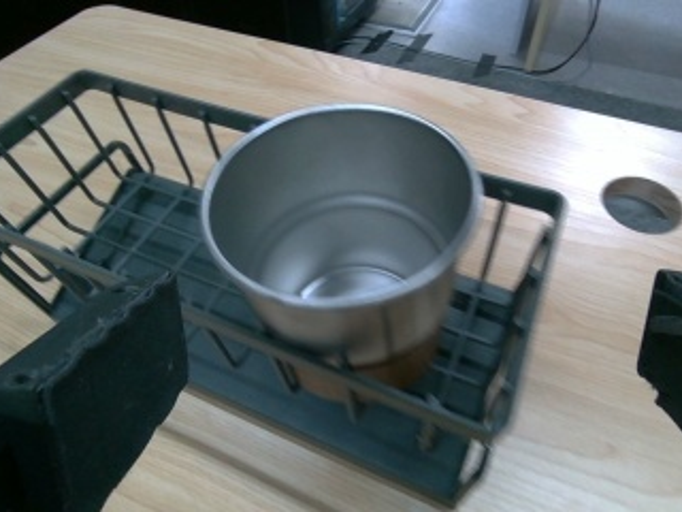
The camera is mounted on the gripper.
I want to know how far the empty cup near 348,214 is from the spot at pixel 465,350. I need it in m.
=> about 0.080m
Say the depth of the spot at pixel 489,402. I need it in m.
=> about 0.190m
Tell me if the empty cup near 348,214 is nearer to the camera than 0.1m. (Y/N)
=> N
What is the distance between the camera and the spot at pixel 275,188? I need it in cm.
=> about 17.5cm
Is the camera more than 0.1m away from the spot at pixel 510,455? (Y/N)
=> Y
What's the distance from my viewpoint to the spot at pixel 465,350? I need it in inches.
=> about 8.0in
